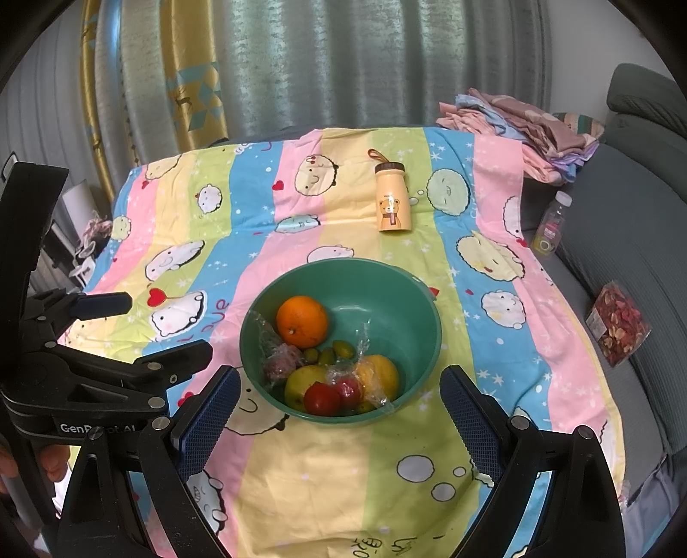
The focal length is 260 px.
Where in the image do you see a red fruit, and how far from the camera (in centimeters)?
(322,399), 21.3 centimeters

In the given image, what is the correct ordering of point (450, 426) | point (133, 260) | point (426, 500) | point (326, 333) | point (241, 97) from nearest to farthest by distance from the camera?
1. point (426, 500)
2. point (450, 426)
3. point (326, 333)
4. point (133, 260)
5. point (241, 97)

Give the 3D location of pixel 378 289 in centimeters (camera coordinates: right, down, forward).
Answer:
(4.8, -0.5, 34.0)

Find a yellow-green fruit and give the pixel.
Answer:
[303, 384]

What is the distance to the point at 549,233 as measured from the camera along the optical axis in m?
0.447

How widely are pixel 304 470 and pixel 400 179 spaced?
1.673 ft

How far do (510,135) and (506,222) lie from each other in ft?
0.714

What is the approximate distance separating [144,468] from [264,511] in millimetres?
218

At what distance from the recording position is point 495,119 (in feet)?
1.500

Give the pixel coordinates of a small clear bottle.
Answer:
(551,223)

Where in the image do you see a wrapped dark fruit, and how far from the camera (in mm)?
(281, 365), 269 mm

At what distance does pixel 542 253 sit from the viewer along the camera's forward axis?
1.586ft

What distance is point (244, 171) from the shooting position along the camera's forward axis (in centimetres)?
55.5

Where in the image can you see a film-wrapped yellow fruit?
(380, 374)

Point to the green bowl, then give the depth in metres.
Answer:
(399, 283), 0.316 metres

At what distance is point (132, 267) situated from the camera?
525 mm

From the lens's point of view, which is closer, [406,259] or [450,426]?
[450,426]

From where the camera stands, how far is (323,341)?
0.335 meters

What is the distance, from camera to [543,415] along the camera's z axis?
237mm

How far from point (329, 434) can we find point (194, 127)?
44.14 inches

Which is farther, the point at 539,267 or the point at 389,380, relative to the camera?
the point at 539,267

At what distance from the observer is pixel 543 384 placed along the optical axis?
0.258 m

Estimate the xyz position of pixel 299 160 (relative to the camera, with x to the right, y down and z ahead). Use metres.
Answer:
(-0.093, -0.298, 0.537)
